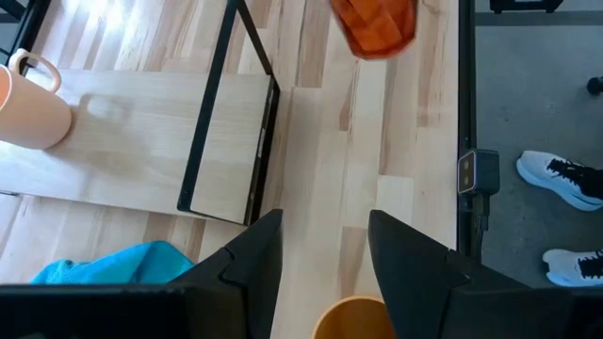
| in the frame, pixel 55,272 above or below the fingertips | below |
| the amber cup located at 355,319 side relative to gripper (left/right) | right |
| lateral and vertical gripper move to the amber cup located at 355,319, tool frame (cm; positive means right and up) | [5, -21] |
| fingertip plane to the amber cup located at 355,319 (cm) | 16 |
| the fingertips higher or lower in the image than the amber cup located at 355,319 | higher |
